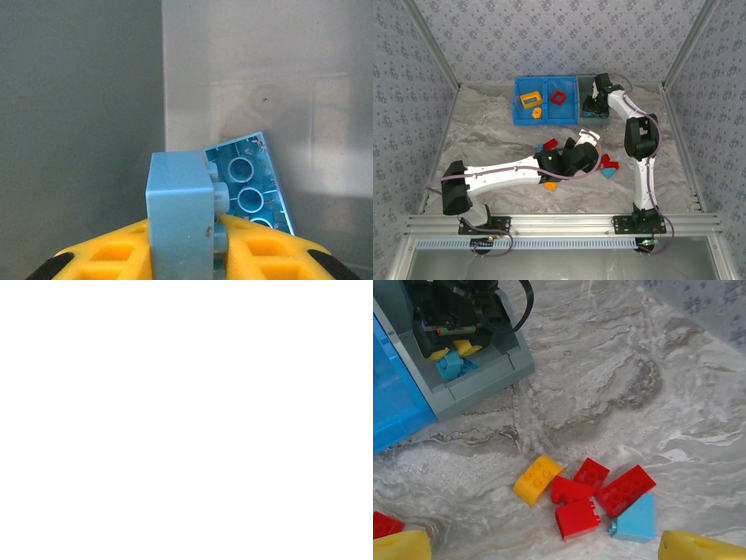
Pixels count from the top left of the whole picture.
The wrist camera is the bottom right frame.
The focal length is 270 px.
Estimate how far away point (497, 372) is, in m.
0.363
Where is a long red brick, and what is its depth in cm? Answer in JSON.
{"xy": [625, 489], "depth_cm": 30.8}
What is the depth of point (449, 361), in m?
0.345
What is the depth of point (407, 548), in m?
0.080
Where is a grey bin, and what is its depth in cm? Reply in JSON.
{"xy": [489, 375], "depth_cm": 35.9}
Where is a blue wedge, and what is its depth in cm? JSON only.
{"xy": [635, 520], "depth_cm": 28.2}
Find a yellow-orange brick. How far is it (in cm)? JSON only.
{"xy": [537, 480], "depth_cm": 31.7}
